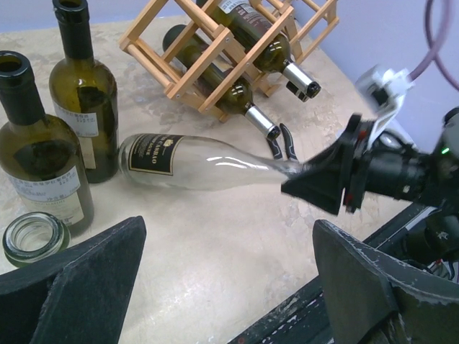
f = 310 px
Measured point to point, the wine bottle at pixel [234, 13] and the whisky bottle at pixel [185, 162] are 12.1 in apart.
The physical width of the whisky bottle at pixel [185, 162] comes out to 2.8 in.
